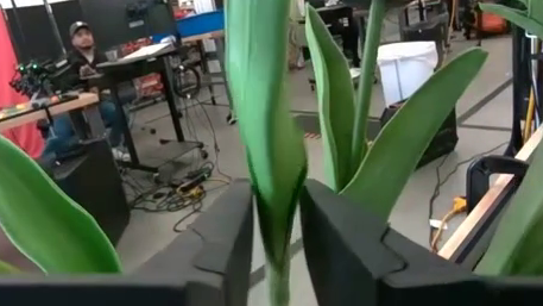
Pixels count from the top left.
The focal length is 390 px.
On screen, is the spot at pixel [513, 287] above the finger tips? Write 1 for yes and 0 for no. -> 0
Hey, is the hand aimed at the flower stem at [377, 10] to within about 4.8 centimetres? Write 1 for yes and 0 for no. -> 0
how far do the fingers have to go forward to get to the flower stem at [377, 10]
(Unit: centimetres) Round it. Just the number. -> 4
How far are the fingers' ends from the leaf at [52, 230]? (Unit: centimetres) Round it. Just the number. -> 6
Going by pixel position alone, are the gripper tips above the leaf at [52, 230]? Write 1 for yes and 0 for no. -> 1
